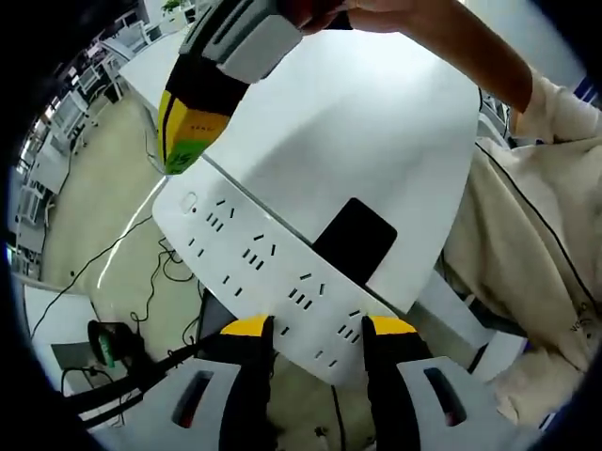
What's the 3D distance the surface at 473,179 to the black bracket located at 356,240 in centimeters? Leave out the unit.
27.3
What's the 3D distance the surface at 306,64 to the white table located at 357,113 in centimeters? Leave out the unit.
13.0
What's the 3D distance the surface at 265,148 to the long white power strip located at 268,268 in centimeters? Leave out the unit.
10.8
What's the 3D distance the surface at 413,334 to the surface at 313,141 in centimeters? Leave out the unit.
17.1
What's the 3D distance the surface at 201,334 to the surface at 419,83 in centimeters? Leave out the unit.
112.3
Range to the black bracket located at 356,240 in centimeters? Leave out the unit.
15.0
